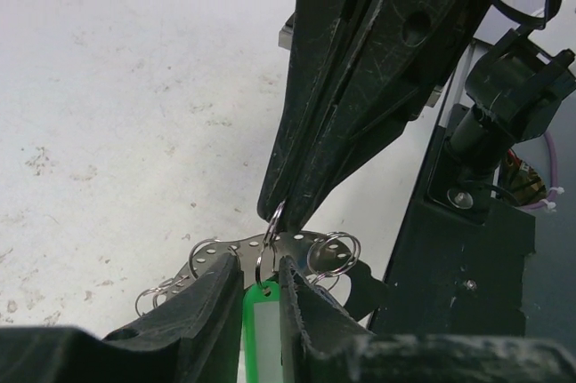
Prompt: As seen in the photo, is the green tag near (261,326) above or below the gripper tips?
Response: Below.

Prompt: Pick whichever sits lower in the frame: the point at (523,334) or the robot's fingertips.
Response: The point at (523,334).

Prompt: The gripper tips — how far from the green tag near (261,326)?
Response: 25 mm.

